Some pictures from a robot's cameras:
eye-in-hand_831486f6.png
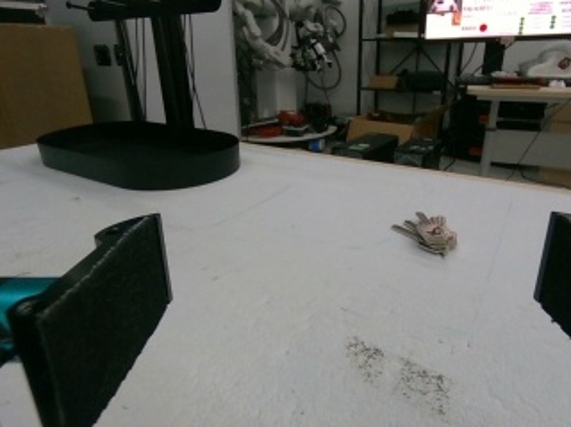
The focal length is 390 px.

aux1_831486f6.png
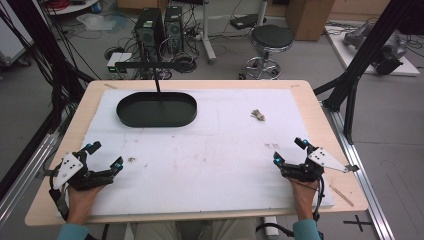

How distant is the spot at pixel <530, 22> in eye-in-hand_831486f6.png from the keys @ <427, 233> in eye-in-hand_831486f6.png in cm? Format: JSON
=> {"estimate_cm": 152.5}
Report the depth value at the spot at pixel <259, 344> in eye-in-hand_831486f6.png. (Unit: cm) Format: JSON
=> {"estimate_cm": 19.0}
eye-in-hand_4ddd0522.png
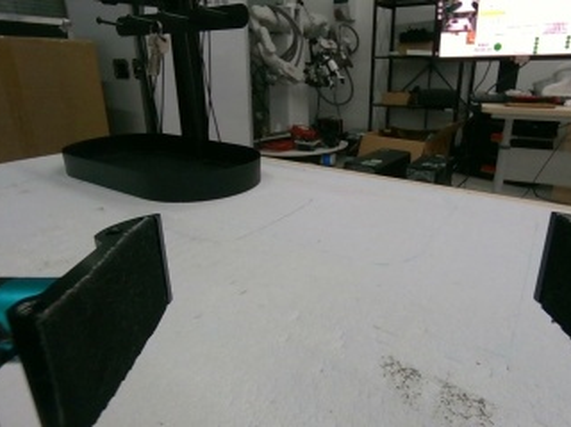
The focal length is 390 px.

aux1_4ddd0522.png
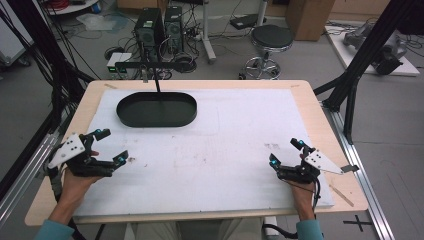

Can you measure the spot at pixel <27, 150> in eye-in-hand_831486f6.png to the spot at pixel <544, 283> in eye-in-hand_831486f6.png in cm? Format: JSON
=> {"estimate_cm": 66.8}
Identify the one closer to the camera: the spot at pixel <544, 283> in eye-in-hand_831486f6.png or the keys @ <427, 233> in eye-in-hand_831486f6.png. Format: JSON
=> {"estimate": "spot at pixel <544, 283> in eye-in-hand_831486f6.png"}
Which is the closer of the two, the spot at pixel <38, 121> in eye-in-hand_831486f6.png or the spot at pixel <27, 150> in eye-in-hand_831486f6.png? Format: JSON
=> {"estimate": "spot at pixel <27, 150> in eye-in-hand_831486f6.png"}
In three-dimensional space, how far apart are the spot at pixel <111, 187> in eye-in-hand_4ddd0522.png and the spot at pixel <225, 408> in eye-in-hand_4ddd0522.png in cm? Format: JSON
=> {"estimate_cm": 35.1}
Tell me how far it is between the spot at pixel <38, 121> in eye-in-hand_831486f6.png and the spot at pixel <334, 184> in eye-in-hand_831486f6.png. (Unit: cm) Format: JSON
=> {"estimate_cm": 190.7}
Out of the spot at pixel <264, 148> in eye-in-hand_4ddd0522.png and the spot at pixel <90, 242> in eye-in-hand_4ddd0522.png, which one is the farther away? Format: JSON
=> {"estimate": "spot at pixel <264, 148> in eye-in-hand_4ddd0522.png"}
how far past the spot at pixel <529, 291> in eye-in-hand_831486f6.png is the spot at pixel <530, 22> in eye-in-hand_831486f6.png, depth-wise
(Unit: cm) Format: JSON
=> {"estimate_cm": 114.2}
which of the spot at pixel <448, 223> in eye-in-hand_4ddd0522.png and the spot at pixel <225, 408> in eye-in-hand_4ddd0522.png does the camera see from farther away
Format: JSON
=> {"estimate": "spot at pixel <448, 223> in eye-in-hand_4ddd0522.png"}
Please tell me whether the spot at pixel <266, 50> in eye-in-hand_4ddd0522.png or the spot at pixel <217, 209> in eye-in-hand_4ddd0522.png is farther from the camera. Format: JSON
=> {"estimate": "spot at pixel <266, 50> in eye-in-hand_4ddd0522.png"}
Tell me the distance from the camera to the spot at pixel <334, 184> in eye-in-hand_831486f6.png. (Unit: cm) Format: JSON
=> {"estimate_cm": 40.0}
